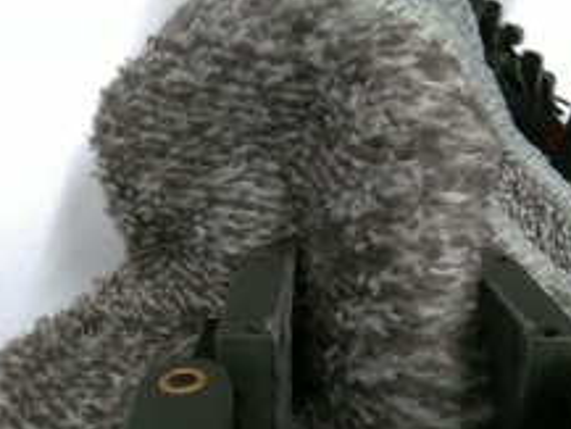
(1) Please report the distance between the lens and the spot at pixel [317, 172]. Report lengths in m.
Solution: 0.086 m
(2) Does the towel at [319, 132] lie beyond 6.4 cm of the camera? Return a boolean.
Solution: true
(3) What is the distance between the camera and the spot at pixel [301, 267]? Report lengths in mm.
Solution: 91 mm
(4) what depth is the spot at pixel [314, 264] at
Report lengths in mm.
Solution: 88 mm
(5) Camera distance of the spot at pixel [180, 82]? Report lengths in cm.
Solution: 9.1 cm
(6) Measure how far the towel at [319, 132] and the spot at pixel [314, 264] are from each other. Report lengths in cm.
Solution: 2.0 cm
